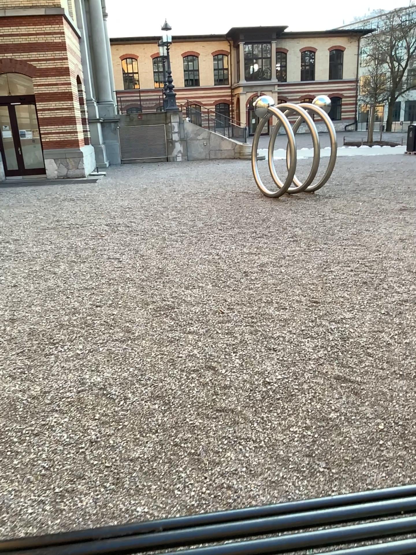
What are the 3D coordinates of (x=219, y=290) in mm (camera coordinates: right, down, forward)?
(120, 194, 4676)

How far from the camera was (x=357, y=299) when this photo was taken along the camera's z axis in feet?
14.1

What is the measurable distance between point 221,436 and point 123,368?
3.31 feet

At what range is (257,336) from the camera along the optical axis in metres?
3.67

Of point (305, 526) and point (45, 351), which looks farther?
point (45, 351)

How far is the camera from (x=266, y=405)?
275 cm

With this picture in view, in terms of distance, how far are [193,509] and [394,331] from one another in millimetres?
2330

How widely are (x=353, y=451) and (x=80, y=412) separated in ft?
5.11

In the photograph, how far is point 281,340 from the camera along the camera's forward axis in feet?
11.7

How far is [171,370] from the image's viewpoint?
10.4 feet

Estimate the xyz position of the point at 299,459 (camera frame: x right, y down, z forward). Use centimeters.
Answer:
(46, 94, 229)

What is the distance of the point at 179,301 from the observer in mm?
4434

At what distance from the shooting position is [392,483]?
2.09m

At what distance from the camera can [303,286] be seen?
15.4 feet

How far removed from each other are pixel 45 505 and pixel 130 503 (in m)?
0.38

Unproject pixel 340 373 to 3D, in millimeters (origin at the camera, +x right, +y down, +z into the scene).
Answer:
(891, 679, 3076)

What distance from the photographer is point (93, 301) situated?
4.50m

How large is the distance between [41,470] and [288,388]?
1.50 metres

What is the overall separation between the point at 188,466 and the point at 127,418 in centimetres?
55

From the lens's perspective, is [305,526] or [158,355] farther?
[158,355]
